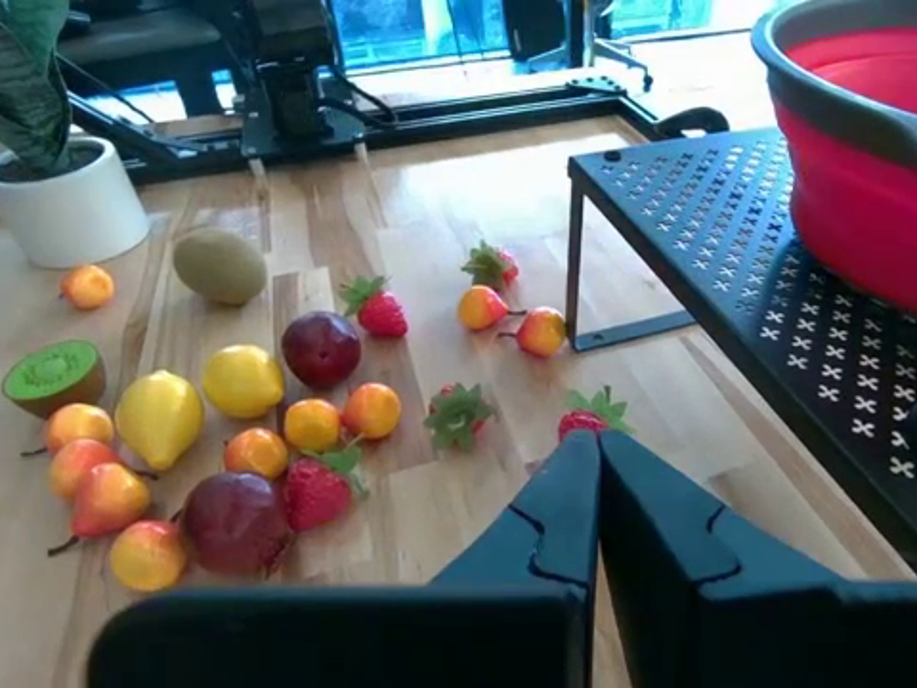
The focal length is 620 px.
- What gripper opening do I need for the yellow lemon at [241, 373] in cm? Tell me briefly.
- 4.5 centimeters wide.
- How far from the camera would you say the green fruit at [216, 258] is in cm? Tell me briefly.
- 44.6 centimeters from the camera.
